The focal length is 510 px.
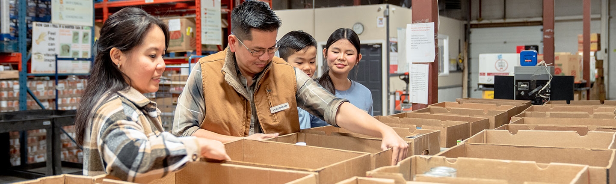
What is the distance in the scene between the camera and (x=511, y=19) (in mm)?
15953

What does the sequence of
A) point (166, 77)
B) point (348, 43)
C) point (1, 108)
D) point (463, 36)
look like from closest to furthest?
point (348, 43) → point (1, 108) → point (166, 77) → point (463, 36)

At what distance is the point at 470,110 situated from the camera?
2.97m

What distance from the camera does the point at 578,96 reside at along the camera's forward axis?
10.0m

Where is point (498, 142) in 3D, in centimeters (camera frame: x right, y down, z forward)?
(78, 21, 209)

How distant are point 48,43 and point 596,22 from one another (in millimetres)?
14692

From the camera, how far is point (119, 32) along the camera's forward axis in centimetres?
141

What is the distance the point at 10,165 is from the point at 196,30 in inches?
123

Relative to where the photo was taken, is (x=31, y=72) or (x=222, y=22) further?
(x=222, y=22)

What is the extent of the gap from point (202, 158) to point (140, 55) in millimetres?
345

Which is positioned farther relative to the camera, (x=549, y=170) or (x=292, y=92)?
(x=292, y=92)

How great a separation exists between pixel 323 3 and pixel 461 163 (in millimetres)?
13111

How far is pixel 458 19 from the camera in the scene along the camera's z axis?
1616 cm

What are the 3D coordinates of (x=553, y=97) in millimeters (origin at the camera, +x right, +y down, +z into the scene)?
(2301, 54, 4793)

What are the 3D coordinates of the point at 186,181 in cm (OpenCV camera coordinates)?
(-36, 27, 153)

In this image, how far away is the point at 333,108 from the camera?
6.86 ft

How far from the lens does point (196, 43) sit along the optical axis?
747 cm

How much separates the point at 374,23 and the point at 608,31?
28.8 ft

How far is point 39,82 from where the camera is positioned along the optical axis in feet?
22.8

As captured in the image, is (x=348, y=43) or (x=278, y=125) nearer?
(x=278, y=125)

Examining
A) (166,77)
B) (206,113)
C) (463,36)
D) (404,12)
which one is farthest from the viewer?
(463,36)

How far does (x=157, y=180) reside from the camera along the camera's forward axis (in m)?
1.49

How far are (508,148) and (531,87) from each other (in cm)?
340
